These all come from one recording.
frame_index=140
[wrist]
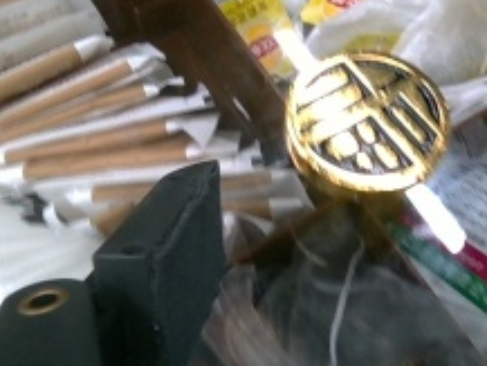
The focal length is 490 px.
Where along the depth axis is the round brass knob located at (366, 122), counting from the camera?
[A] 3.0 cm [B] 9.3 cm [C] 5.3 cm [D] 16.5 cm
B
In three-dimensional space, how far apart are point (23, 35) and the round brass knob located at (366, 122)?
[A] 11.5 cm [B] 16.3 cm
A
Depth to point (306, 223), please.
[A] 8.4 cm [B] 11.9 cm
B
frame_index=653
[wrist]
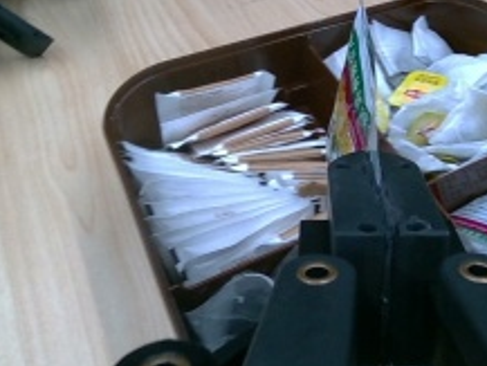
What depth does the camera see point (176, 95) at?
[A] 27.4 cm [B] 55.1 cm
A
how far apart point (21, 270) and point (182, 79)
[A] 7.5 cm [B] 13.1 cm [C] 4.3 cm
B
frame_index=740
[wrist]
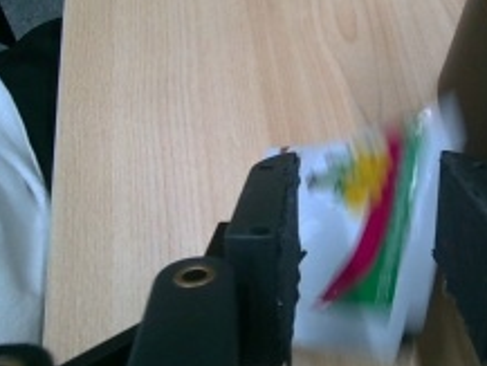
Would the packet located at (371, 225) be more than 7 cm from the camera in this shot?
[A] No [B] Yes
B
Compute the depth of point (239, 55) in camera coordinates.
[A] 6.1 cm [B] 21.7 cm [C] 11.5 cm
B
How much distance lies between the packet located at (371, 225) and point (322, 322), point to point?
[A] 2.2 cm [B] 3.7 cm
B
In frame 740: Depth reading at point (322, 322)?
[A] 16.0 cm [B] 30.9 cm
A
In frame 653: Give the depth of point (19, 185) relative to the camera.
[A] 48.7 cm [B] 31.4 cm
B
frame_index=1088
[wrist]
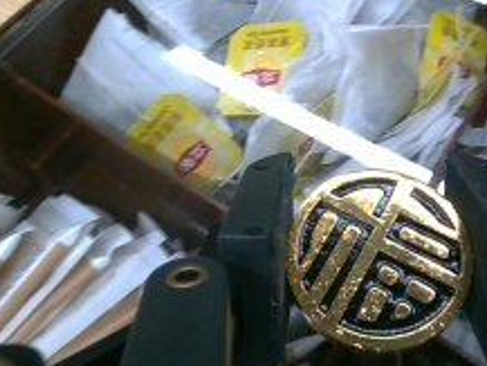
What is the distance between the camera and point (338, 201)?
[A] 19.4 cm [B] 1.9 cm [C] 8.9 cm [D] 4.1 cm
C
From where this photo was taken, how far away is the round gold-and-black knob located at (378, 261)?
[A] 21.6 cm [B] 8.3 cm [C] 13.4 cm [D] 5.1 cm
B
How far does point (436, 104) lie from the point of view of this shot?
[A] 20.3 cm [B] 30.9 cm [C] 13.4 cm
C
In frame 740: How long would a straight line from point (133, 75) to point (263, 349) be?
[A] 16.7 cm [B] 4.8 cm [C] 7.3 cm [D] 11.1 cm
A
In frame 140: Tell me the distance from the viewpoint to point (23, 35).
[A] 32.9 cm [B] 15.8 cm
B
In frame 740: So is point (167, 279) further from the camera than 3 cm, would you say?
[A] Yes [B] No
A
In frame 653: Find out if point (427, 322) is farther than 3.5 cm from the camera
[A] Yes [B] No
A
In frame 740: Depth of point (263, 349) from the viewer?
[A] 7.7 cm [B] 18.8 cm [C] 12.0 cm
A
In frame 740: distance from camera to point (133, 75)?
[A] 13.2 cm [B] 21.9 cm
B
